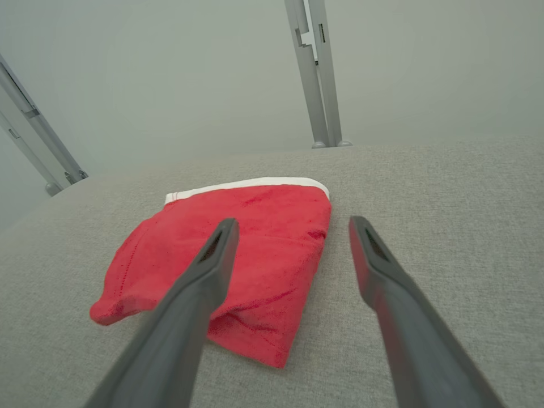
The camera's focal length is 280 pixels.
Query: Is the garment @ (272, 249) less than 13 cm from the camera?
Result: No.
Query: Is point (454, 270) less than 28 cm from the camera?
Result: Yes.
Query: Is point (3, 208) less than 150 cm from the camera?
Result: Yes.
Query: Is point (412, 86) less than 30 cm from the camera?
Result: No.
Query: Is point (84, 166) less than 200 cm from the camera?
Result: Yes.
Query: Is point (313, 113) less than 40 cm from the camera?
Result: No.
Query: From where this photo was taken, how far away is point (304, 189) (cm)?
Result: 26.4 cm.
